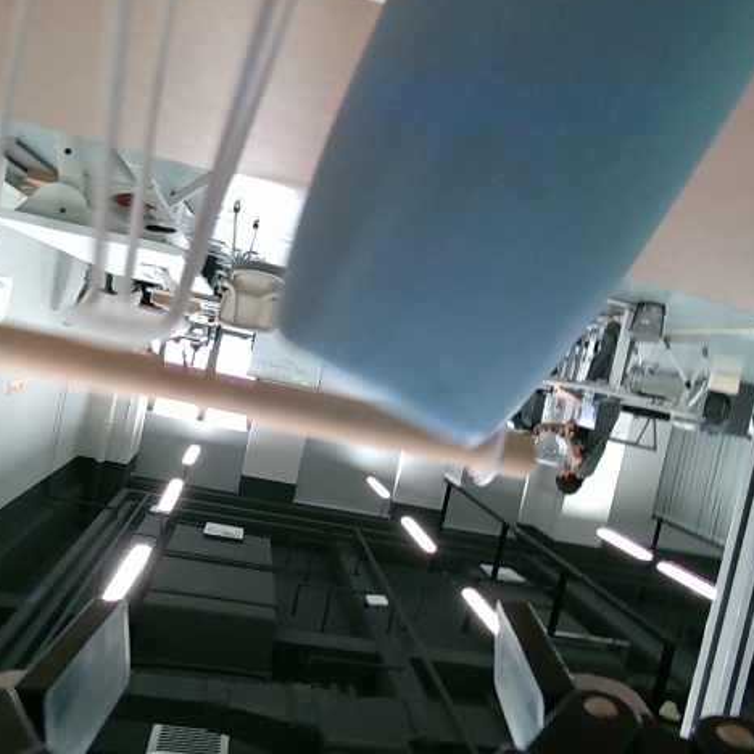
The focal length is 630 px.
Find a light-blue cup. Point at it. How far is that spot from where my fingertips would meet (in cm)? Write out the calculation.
Where the fingertips would meet: pixel (315, 610), depth ≈ 16.4 cm
Light-blue cup: pixel (543, 192), depth ≈ 12.3 cm
Ahead = object depth − fingertip depth = 12.3 − 16.4 = -4.1 cm
Right of the fingertips ≈ 4.8 cm
Down from the fingertips ≈ -9.8 cm
Straight-line distance = √(ahead² + right² + down²) = √((-4.1)² + 4.8² + (-9.8)²) = 11.7 cm
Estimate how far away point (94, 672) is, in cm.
13.0
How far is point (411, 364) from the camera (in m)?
0.140
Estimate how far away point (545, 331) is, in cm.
13.3
